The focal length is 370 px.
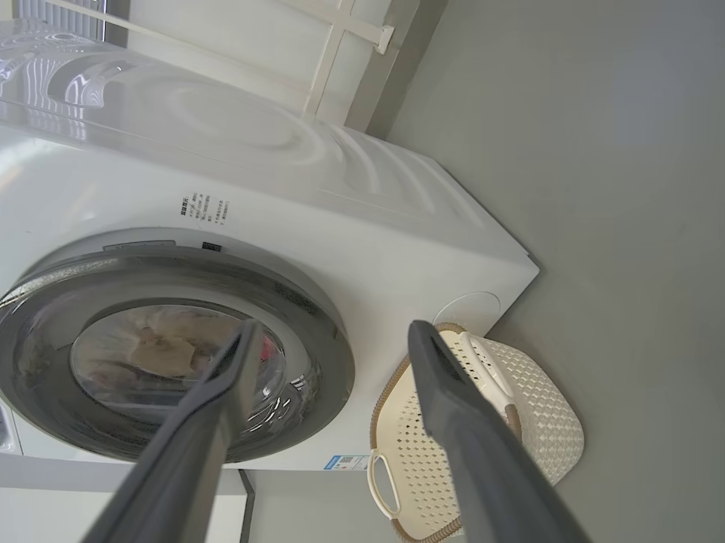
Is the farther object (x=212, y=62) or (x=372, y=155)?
(x=212, y=62)

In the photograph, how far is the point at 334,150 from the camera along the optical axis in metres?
0.617

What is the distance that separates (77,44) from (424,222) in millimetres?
584

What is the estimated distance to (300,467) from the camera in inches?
29.58

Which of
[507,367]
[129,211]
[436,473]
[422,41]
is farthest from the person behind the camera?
[422,41]

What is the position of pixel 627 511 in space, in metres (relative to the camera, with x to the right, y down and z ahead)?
(0.287, 0.259, 0.398)

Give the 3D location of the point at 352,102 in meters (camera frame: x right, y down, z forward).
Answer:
(-0.041, -0.579, 1.325)

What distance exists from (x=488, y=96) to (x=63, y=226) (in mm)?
770

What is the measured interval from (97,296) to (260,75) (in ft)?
3.504

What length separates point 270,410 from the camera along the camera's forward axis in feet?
1.891

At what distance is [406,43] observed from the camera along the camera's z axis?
1.068 meters

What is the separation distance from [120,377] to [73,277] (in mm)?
259

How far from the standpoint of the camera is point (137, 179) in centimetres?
34.2

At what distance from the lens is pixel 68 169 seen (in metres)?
0.320

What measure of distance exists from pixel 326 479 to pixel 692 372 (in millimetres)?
979

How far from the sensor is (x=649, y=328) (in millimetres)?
433

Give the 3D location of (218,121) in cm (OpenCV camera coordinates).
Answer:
(-19.8, -20.5, 50.3)

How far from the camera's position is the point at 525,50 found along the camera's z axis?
72.5 centimetres

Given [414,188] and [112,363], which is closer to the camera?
[112,363]

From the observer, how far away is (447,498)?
57.6cm

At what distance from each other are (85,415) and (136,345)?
0.139 m

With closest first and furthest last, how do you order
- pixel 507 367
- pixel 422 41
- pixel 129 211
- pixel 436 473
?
pixel 129 211
pixel 507 367
pixel 436 473
pixel 422 41
